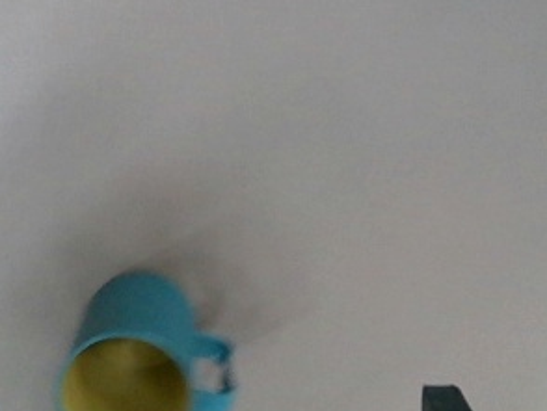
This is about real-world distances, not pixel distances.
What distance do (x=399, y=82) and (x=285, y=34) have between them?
84mm

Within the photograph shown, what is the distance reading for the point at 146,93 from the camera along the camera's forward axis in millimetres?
477

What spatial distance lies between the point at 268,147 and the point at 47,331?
20.8 centimetres

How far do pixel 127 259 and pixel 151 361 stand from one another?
75 millimetres

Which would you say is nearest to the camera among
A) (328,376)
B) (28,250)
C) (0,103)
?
(0,103)

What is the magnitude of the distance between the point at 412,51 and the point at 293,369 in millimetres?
247

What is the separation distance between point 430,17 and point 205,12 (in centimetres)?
15.0

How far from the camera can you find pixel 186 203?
19.77 inches

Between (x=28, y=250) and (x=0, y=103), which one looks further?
(x=28, y=250)

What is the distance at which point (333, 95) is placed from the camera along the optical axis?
1.594 ft

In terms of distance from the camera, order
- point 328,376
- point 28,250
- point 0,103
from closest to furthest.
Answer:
1. point 0,103
2. point 28,250
3. point 328,376

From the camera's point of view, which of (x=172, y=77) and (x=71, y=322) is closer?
(x=172, y=77)

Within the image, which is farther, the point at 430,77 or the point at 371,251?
the point at 371,251

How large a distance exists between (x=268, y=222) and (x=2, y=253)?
0.19 m

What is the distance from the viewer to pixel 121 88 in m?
0.47

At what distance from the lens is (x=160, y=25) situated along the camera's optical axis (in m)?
0.46

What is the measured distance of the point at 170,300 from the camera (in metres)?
0.49

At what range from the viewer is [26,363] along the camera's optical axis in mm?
530

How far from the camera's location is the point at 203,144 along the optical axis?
49.0cm

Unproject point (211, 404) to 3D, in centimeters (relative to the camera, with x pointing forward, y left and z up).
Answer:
(46.0, 3.9, -12.3)

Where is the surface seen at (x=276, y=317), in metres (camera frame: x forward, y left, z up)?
(0.533, -0.002, -0.080)

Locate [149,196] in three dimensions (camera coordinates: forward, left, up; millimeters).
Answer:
(499, 86, 7)

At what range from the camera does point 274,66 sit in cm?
47.7
